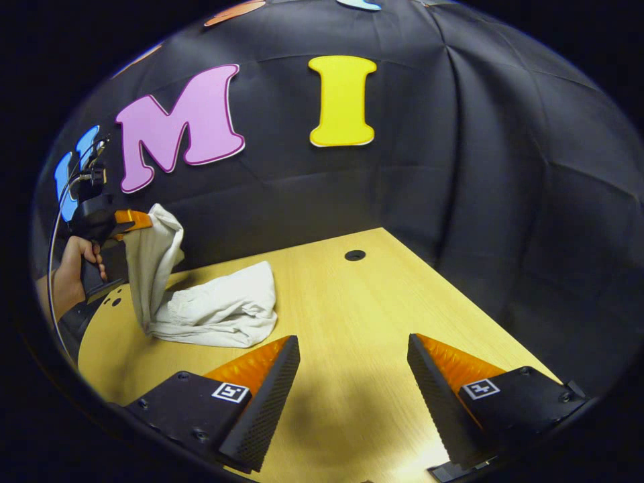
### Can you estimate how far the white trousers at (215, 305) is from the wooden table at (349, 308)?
10.2 in

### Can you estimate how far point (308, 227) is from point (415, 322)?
16.3 in

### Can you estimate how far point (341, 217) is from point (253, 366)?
21.7 in

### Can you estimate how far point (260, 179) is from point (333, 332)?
16.5 in

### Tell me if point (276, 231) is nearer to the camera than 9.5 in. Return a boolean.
false

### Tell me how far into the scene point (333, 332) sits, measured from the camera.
12.8 in

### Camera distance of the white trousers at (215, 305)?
14.5 in

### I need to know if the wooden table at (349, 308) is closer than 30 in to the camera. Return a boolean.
true

